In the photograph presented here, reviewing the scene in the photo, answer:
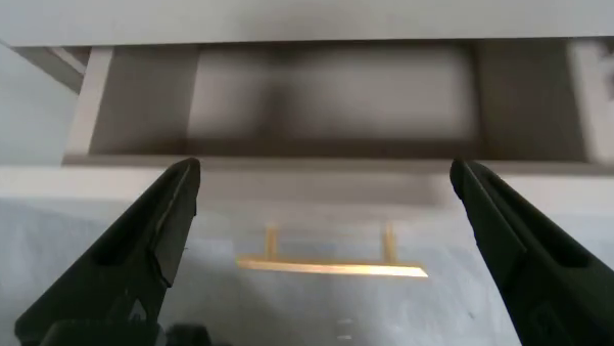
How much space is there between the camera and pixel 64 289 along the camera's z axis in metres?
0.071

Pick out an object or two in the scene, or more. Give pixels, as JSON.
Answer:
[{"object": "gold handle", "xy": [330, 265]}]

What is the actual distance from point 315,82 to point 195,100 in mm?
143

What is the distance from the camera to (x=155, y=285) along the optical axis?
3.56 inches

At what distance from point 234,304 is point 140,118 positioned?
0.487 meters

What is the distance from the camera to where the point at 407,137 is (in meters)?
0.362

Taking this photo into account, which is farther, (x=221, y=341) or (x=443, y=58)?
(x=221, y=341)

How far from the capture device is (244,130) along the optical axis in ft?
1.255

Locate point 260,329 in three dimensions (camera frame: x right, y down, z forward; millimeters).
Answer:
(-93, 308, 654)

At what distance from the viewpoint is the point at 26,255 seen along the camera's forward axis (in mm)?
731

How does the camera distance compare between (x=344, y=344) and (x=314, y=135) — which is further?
(x=344, y=344)

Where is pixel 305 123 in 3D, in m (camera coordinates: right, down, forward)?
(-0.001, -0.056, 0.377)

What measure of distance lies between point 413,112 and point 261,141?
17.2cm

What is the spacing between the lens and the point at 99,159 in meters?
0.245

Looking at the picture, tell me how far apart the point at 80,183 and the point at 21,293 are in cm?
74.8

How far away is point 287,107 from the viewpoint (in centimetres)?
38.2

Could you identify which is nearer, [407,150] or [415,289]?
[407,150]

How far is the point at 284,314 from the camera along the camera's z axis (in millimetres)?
654
